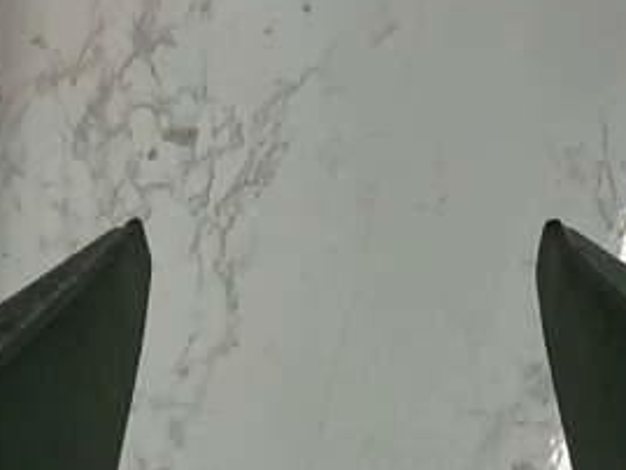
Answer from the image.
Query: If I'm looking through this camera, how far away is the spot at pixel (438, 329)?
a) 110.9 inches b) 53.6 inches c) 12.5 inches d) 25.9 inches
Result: c
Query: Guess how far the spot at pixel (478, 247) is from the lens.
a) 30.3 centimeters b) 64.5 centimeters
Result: a
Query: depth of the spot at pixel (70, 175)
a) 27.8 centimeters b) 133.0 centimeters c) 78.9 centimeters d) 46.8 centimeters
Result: d
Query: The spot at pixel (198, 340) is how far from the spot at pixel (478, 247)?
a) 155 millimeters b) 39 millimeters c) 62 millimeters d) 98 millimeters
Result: a
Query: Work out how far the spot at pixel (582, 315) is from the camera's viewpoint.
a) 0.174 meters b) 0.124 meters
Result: b
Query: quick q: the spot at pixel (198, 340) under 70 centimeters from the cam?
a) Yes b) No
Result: a
